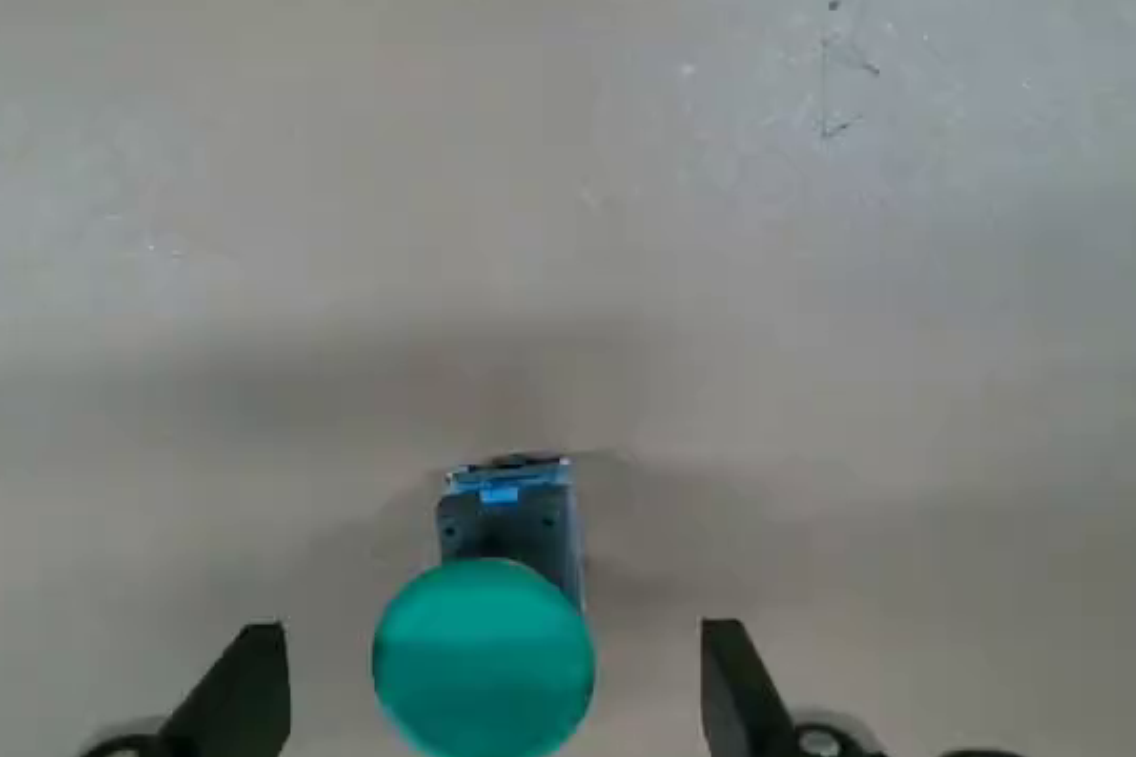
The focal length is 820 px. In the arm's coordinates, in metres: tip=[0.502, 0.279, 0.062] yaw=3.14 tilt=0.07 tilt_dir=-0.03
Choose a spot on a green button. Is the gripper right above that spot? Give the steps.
Green button: pixel (484, 661)
Spot straight below the gripper: (500, 635)
Gap right in the picture ≈ 0.000 m
Gap up in the picture ≈ 0.004 m
Picture right, in the arm's axes = (cos(yaw), sin(yaw)) = (cos(3.14), sin(3.14)) = (-1.000, 0.002)
Picture up, in the arm's axes = (-sin(yaw), cos(yaw)) = (-0.002, -1.000)
Move = gap right × picture right + gap up × picture up = 0.000 × (-1.000, 0.002) + 0.004 × (-0.002, -1.000) = (0.000, -0.004) m
Goal = tip + move = (0.502, 0.279) + (0.000, -0.004) = (0.502, 0.275) m
Length of the move = √(0.000² + (-0.004)²) = 0.004 m
Lined up (within 0.02 m)? 0.004 < 0.02, so yes
